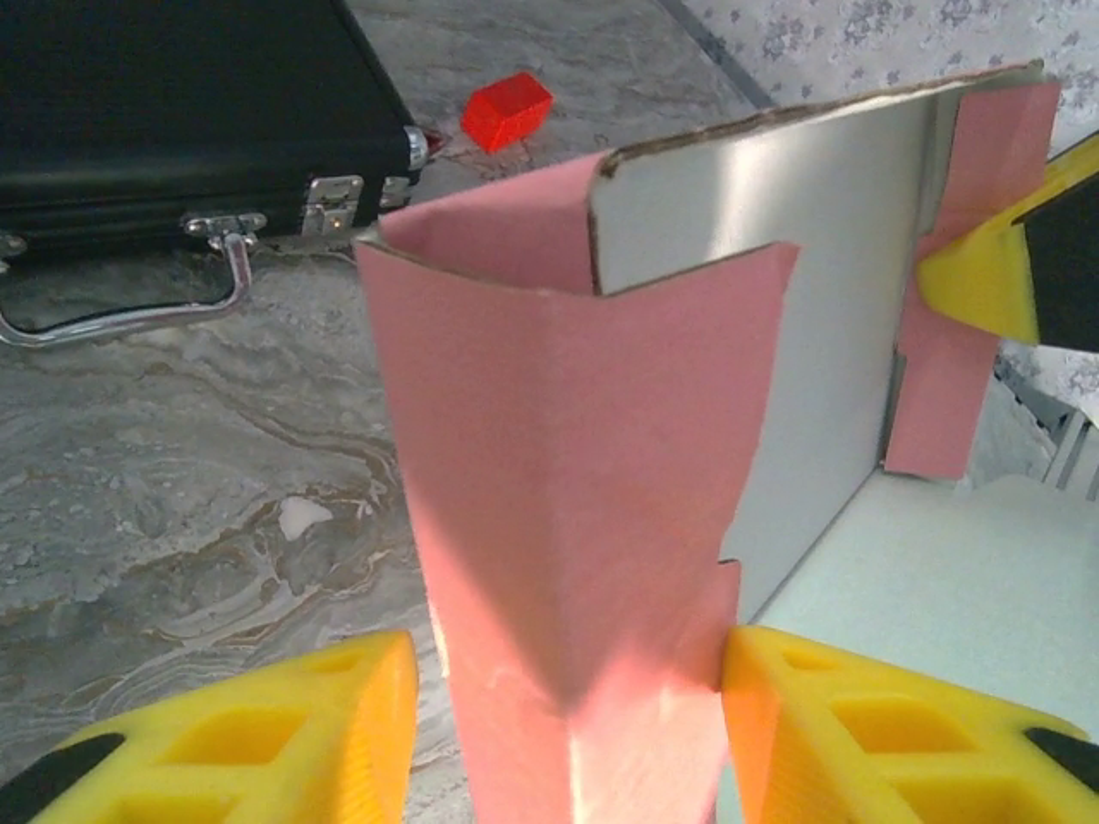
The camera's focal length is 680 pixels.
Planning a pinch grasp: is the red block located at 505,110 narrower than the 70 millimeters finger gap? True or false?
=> true
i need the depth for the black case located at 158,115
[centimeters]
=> about 28.0 centimeters
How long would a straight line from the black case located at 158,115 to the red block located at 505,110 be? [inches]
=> about 8.8 inches
